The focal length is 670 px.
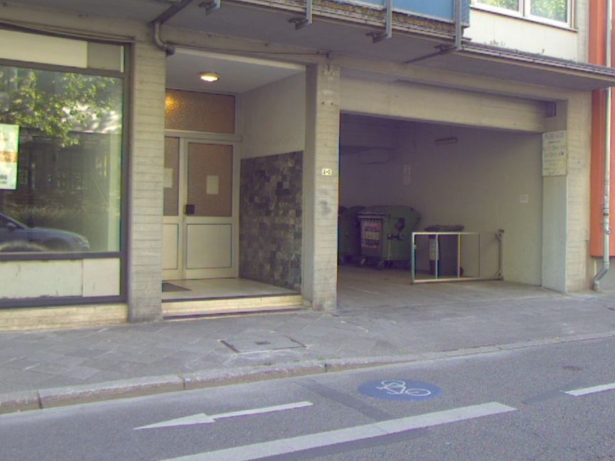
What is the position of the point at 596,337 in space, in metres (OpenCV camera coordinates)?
(3.58, 1.27, 8.33)

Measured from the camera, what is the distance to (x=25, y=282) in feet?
25.3

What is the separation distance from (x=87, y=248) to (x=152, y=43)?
252 centimetres

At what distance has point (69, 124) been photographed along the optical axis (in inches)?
440

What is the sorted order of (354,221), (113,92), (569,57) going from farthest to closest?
(354,221), (569,57), (113,92)

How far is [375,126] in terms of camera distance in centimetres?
1621

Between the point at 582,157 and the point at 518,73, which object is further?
the point at 582,157

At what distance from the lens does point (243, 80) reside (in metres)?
10.8

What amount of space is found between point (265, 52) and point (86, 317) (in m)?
4.02

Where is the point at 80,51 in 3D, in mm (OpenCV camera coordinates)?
(-2692, -2035, 7885)

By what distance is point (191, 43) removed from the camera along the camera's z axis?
27.9ft

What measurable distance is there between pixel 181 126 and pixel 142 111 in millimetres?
2847

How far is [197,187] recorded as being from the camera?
1121cm

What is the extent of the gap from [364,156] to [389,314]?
8526 millimetres

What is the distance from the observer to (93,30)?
798cm

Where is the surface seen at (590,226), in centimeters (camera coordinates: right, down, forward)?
(518, -8, 1227)

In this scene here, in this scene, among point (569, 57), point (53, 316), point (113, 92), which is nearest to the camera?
point (53, 316)

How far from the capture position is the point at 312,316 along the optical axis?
28.7ft

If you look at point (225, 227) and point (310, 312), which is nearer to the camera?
point (310, 312)

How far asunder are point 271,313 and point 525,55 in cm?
538

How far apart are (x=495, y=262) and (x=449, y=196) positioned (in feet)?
6.43

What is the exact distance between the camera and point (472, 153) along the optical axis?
14198 millimetres

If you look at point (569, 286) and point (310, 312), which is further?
point (569, 286)
